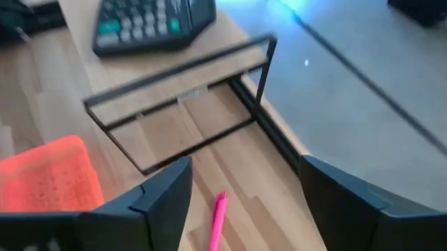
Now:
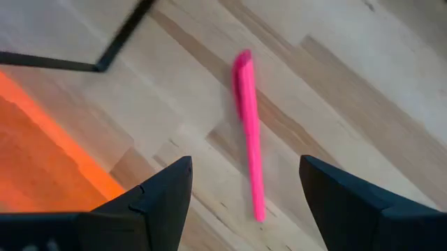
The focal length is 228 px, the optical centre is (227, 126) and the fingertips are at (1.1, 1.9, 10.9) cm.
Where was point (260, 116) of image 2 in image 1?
[222, 231]
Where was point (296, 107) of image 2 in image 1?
[243, 232]
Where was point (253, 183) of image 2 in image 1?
out of view
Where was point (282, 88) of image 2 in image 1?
[238, 218]
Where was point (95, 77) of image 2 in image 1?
[138, 176]
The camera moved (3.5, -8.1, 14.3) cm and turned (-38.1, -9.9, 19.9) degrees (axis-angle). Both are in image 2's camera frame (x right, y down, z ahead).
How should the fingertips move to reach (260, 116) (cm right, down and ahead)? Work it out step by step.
Match in image 1: (222, 231)
Lens distortion: small
With the camera's turn undone = (222, 231) rotated by (38.1, 9.9, -19.9) degrees = (270, 63)
Parallax in y = 63 - 116 = -53 px
Pixels from centre = 63 - 126 = -63 px
Depth = (focal length * move down - pixels from centre * move ahead) / parallax = (228 * (-8.1) - (-63) * 14.3) / (-53) = (-1846.8 - (-900.9)) / (-53) = -945.9 / (-53) = 17.8 cm
Right of the camera = (x - centre x) * depth / focal length = (260 - 227) * 17.8 / 228 = 2.6 cm
Down from the camera = (y - centre y) * depth / focal length = (116 - 126) * 17.8 / 228 = -0.8 cm
From the fingertips = (right, down, depth) - fingertips = (2.6, -0.8, 17.8) - (1.1, 1.9, 10.9) = (1.5, -2.7, 6.9) cm
Would the fingertips close on that exact spot? no
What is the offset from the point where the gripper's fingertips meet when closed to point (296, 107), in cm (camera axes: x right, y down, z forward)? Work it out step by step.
Match in image 1: (243, 232)
Lens distortion: small
With the camera's turn undone = (243, 232) rotated by (38.1, 9.9, -19.9) degrees = (290, 57)
Parallax in y = 57 - 107 = -50 px
Pixels from centre = 57 - 126 = -69 px
Depth = (focal length * move down - pixels from centre * move ahead) / parallax = (228 * (-8.1) - (-69) * 14.3) / (-50) = (-1846.8 - (-986.7)) / (-50) = -860.1 / (-50) = 17.2 cm
Right of the camera = (x - centre x) * depth / focal length = (296 - 227) * 17.2 / 228 = 5.2 cm
Down from the camera = (y - centre y) * depth / focal length = (107 - 126) * 17.2 / 228 = -1.4 cm
From the fingertips = (right, down, depth) - fingertips = (5.2, -1.4, 17.2) - (1.1, 1.9, 10.9) = (4.1, -3.3, 6.3) cm
Would the fingertips close on that exact spot? no
